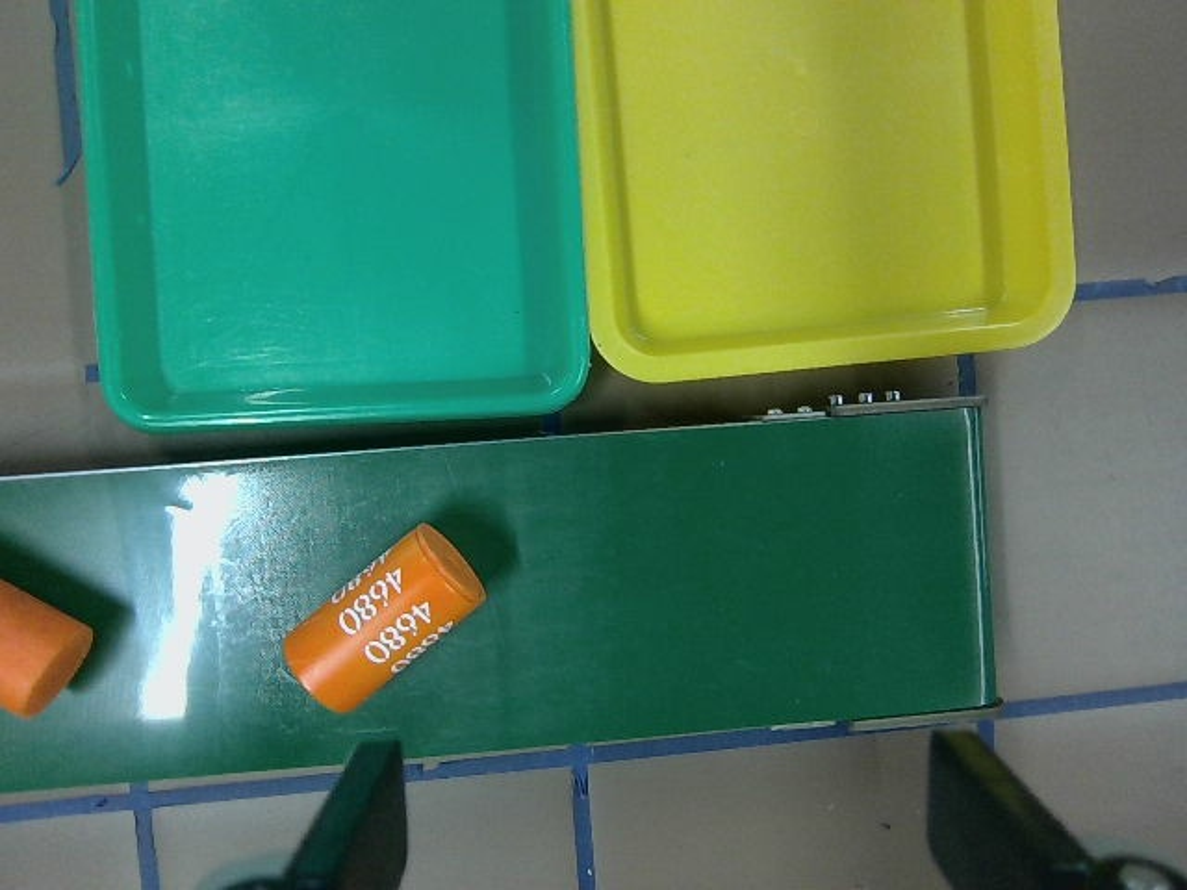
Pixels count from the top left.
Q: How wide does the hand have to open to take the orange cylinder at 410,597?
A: Roughly 4.5 centimetres.
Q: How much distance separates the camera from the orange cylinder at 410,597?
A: Roughly 37.9 centimetres.
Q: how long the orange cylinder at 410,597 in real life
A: Roughly 8.9 centimetres.
